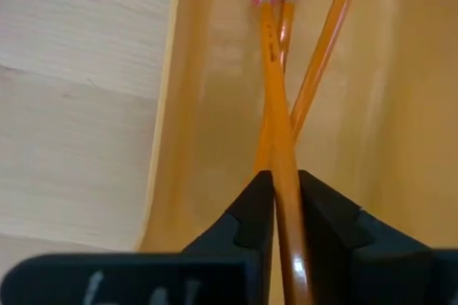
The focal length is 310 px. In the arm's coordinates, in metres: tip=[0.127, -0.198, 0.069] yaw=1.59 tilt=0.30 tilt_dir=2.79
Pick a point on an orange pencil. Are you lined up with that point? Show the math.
Orange pencil: pixel (294, 251)
Going straight down, the gripper lands at: (283, 184)
Offset right in the image ≈ -0.003 m
Offset up in the image ≈ -0.011 m
Image right, in the arm's axes = (cos(yaw), sin(yaw)) = (cos(1.59), sin(1.59)) = (-0.019, 1.000)
Image up, in the arm's axes = (-sin(yaw), cos(yaw)) = (-1.000, -0.019)
Move = offset right × image right + offset up × image up = -0.003 × (-0.019, 1.000) + (-0.011) × (-1.000, -0.019) = (0.011, -0.003) m
Goal = tip + move = (0.127, -0.198) + (0.011, -0.003) = (0.138, -0.201) m
Length of the move = √(0.011² + (-0.003)²) = 0.011 m
Lined up (within 0.02 m)? 0.011 < 0.02, so yes
